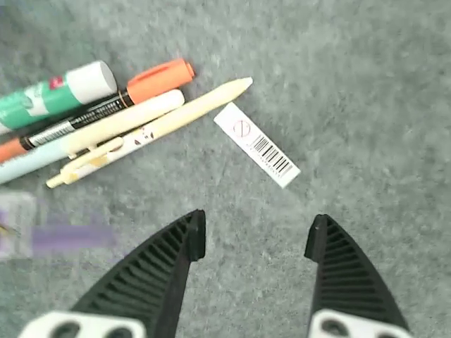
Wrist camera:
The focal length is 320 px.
I'm wondering how far the orange marker at <144, 81> is from the white pen at <106, 127>. Answer in a sentence. The orange marker lies at a distance from the white pen at <106, 127> of about 0.035 m.
gripper aperture needed for the small white barcode label? Answer in a sentence. The small white barcode label has a width of 0.016 m.
Depth estimate for the green-and-white glue stick, please. Answer in a sentence. Seen from the camera, the green-and-white glue stick lies at a depth of 0.181 m.
how far apart the green-and-white glue stick at <56, 89> and the cream pen at <169, 116>
Answer in a sentence. Measured point to point, the green-and-white glue stick and the cream pen at <169, 116> are 0.064 m apart.
